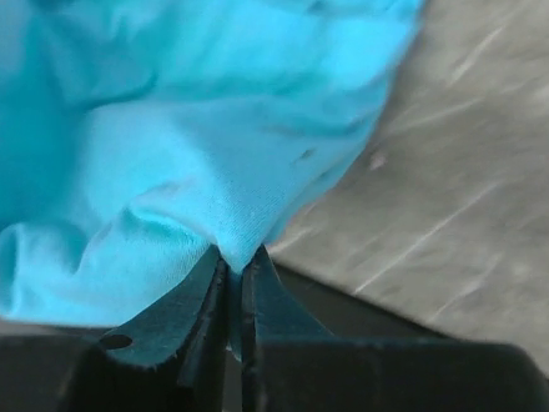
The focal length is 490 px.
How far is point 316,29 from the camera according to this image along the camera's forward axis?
21.3 centimetres

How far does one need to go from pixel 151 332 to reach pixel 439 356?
0.056 meters

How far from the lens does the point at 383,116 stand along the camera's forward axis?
0.234 m

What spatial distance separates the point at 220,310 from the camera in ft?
0.325

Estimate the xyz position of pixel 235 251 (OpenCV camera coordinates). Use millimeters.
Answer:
(-10, 11, 124)

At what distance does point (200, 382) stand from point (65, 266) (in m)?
0.099

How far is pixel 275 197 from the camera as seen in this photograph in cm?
13.7

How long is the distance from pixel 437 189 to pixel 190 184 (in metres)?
0.146

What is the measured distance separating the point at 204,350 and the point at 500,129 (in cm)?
19.6

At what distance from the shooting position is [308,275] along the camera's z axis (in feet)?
0.900

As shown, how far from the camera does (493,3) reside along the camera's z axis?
8.13 inches

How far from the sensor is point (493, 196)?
236 mm

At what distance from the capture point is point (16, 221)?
0.558 feet

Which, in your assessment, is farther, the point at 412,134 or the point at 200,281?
the point at 412,134

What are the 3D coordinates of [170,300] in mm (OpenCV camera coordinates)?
(-21, 19, 97)

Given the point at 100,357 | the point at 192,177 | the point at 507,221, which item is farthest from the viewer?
the point at 507,221

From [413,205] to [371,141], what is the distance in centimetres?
3.9

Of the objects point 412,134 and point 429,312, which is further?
point 429,312

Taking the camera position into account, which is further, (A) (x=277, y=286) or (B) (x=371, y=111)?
(B) (x=371, y=111)

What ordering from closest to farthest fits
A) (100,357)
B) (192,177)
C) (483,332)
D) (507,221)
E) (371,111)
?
(100,357) → (192,177) → (371,111) → (507,221) → (483,332)

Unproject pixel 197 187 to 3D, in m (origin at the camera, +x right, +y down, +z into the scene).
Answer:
(-0.021, -0.005, 0.135)

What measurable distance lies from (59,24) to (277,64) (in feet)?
0.329

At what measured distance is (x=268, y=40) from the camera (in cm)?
21.8
